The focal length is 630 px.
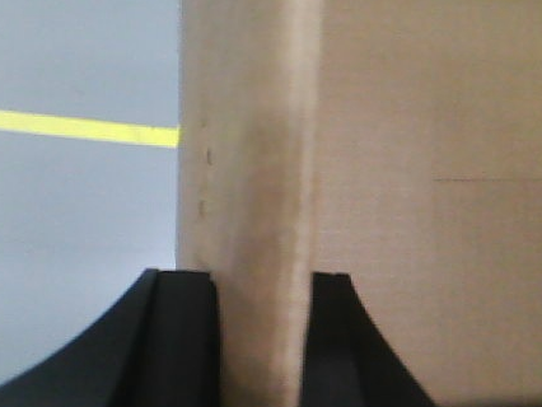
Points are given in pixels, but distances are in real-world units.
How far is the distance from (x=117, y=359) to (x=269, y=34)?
0.046 m

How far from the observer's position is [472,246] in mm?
345

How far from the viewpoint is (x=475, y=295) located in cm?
34.4

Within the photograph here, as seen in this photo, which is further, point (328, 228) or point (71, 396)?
point (328, 228)

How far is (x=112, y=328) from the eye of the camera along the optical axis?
8.8cm

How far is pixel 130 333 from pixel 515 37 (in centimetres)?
33.2

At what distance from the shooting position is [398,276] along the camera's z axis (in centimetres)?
33.3

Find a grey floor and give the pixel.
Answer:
(8,216)

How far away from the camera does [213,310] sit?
0.331 ft

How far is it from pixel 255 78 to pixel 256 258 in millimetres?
25

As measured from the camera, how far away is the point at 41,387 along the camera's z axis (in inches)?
2.83

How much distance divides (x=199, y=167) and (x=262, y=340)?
2.18 inches

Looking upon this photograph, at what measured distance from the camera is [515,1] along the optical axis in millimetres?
360

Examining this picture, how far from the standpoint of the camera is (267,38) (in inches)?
3.22

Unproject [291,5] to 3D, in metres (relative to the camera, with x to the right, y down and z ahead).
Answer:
(0.003, -0.025, 0.079)

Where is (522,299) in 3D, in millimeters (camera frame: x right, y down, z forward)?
(134, 51, 351)

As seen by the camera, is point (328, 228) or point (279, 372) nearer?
point (279, 372)
